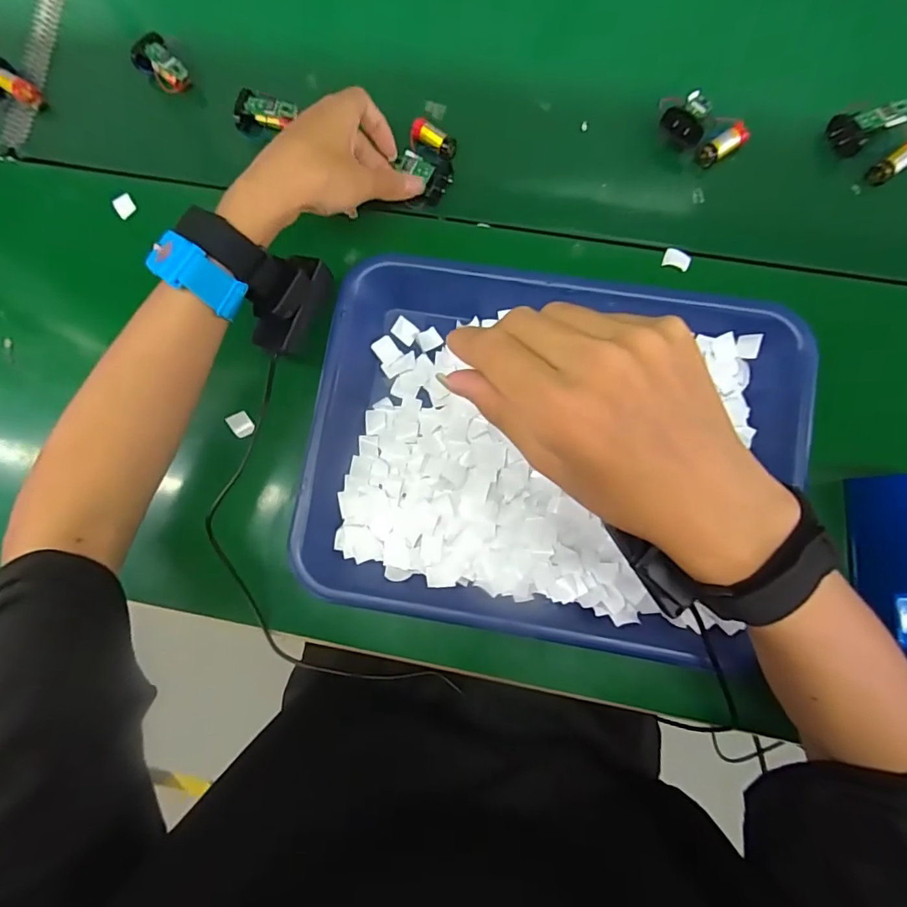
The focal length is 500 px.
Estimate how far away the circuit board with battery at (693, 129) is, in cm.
38.7
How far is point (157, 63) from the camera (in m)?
0.415
